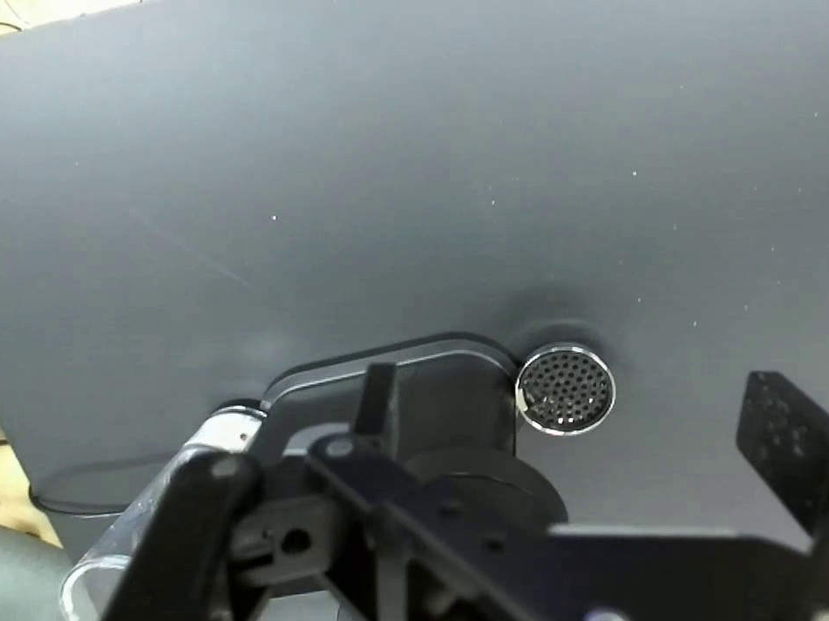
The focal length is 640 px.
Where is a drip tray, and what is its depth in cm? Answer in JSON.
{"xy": [566, 390], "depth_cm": 58.0}
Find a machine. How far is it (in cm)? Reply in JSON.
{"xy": [454, 397], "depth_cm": 54.2}
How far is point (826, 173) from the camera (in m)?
0.526
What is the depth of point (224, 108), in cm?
54.6
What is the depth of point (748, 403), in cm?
15.7
